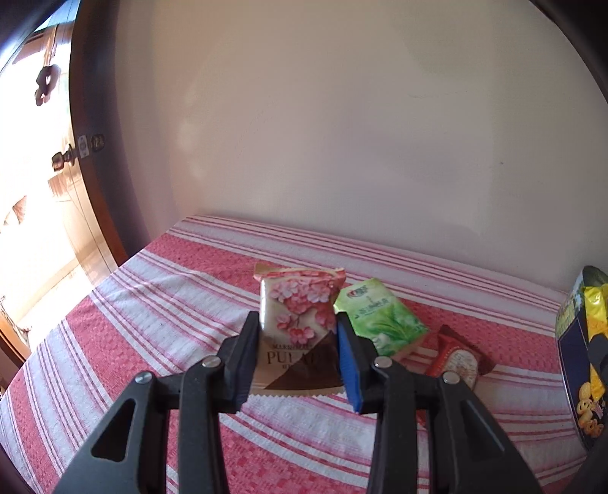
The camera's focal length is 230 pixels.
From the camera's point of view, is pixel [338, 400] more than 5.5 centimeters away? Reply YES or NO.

YES

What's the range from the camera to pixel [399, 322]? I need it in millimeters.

152 millimeters

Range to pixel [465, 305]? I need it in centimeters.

19.0 centimeters

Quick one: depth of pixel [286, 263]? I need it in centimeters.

26.5 centimeters

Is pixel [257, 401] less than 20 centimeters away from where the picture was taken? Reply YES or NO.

YES

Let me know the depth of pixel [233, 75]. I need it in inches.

9.5 inches

